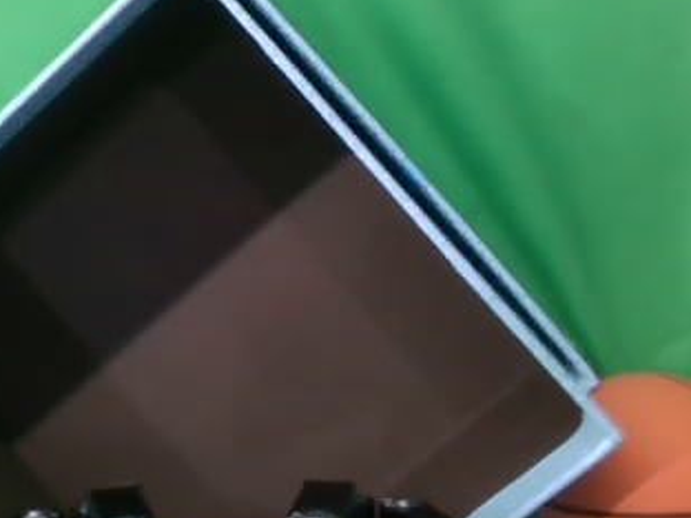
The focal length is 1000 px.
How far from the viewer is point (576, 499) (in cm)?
24.6

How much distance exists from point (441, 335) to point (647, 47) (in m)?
0.100

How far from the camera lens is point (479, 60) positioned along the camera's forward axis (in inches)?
11.56

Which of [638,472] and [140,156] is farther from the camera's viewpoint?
[140,156]

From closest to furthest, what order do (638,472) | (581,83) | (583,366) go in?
1. (638,472)
2. (583,366)
3. (581,83)

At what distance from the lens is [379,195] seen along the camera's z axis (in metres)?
0.293

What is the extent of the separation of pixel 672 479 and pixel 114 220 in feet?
0.544

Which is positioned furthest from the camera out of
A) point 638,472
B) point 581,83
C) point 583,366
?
point 581,83

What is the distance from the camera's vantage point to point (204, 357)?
0.298m

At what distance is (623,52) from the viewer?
0.293 meters

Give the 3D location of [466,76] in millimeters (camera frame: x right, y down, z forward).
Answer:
(35, -53, 294)

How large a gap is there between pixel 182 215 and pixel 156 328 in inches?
1.38

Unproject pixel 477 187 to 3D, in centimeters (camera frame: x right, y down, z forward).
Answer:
(3.8, -2.1, 29.5)

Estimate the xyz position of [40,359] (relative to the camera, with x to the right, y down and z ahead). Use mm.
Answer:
(-93, 31, 300)

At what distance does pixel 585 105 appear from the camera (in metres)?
0.294

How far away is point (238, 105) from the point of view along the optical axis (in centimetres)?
29.2

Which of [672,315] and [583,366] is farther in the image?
[672,315]

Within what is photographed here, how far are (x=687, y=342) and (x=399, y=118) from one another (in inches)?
4.04

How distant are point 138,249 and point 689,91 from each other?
0.540 ft

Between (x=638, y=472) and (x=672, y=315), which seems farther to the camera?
(x=672, y=315)

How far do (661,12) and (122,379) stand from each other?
0.619ft

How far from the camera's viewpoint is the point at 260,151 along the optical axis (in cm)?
29.3

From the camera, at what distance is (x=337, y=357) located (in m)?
0.297
